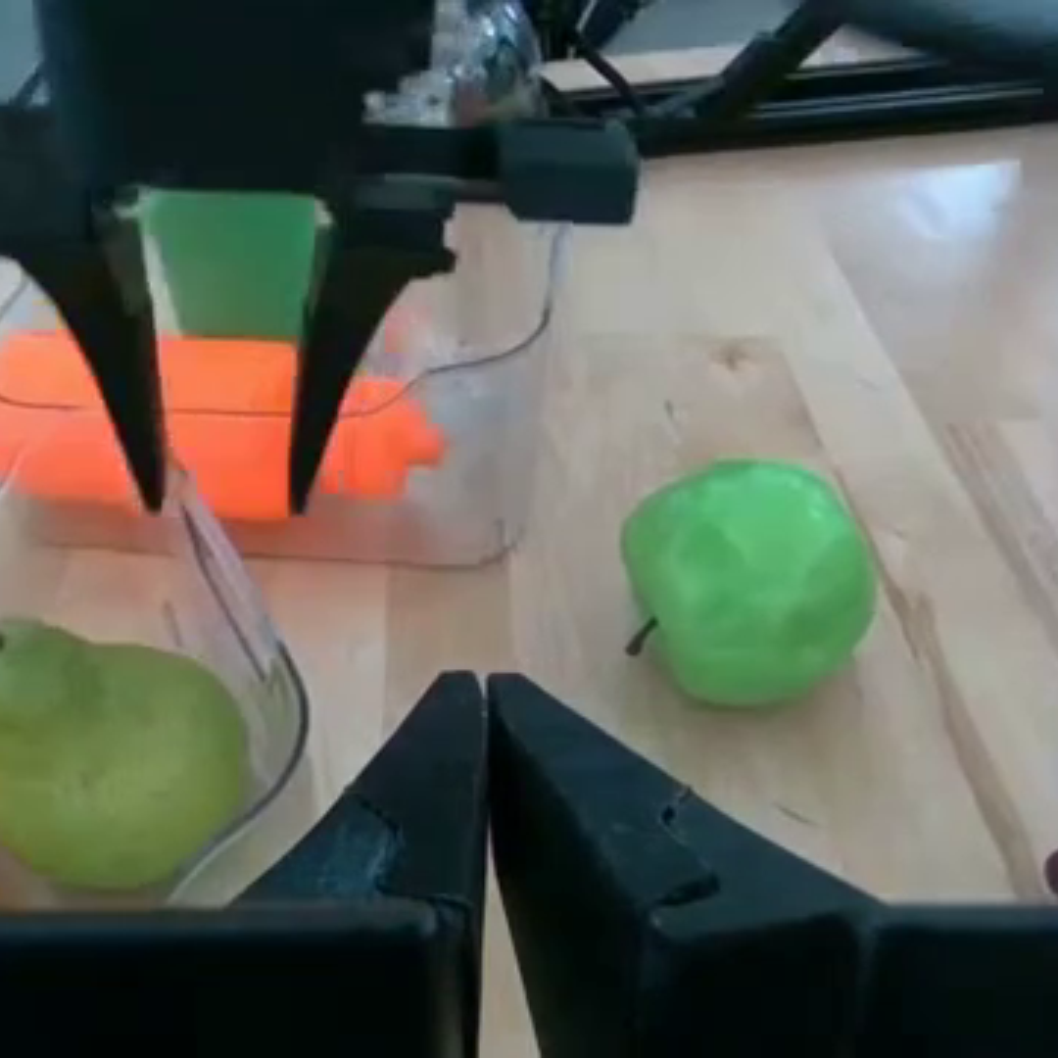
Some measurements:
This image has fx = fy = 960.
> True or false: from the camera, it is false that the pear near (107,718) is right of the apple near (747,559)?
true
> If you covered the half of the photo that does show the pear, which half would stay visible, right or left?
right
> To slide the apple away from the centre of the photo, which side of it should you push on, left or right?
left
